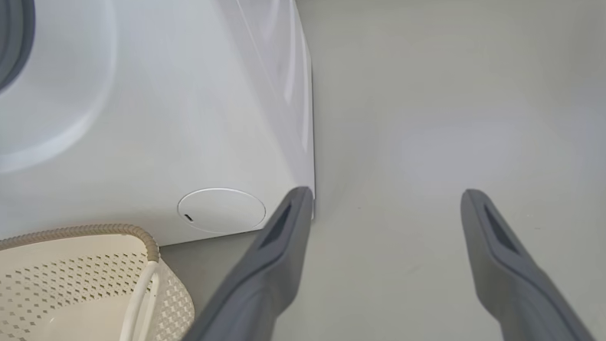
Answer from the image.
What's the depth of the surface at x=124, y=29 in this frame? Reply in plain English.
From the viewpoint of this photo, the surface at x=124, y=29 is 0.312 m away.
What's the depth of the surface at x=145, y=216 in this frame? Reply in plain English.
From the viewpoint of this photo, the surface at x=145, y=216 is 0.516 m away.
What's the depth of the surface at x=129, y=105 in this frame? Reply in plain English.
From the viewpoint of this photo, the surface at x=129, y=105 is 0.373 m away.
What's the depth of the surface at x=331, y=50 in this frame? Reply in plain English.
From the viewpoint of this photo, the surface at x=331, y=50 is 0.817 m away.
